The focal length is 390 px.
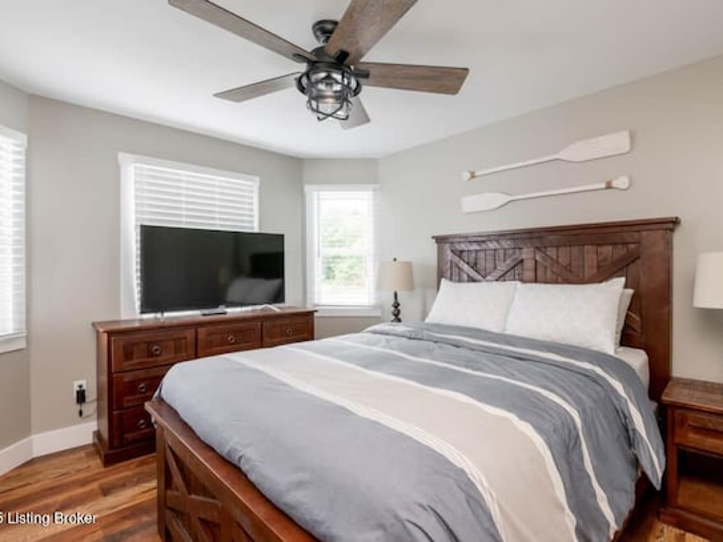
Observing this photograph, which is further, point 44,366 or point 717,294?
point 44,366

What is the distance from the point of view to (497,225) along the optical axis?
322cm

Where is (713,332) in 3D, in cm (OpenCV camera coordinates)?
(205, 36, 217)

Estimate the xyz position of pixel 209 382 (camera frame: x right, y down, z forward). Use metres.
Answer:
(-0.65, 0.48, 1.70)

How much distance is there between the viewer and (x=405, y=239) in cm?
400

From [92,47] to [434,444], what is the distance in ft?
8.61

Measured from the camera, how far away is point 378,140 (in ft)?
12.2

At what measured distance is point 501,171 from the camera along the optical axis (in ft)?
10.5

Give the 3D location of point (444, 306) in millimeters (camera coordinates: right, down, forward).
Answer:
(631, 274, 2927)

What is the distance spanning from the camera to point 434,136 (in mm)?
3618

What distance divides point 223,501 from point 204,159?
3157 millimetres

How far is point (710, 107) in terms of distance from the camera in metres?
2.19

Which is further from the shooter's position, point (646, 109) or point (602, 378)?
point (646, 109)

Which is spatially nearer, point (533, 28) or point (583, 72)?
point (533, 28)

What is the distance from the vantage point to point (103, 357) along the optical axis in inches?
108

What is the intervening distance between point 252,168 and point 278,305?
141 centimetres

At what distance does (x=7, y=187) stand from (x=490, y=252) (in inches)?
137

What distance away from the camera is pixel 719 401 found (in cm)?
181

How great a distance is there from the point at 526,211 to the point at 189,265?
2.75m

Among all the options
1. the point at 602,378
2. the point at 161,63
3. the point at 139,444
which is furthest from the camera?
the point at 139,444

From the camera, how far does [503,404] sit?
130cm

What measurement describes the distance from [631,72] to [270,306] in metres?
3.36

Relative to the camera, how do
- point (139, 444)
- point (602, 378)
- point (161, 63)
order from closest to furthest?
point (602, 378), point (161, 63), point (139, 444)
